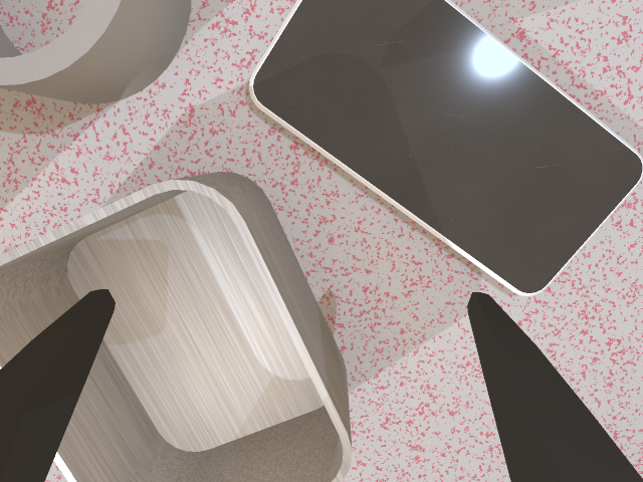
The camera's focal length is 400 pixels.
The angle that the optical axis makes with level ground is 77°.
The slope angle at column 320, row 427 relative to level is 90°.
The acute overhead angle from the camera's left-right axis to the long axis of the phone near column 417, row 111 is 35°.
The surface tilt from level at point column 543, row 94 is 0°.
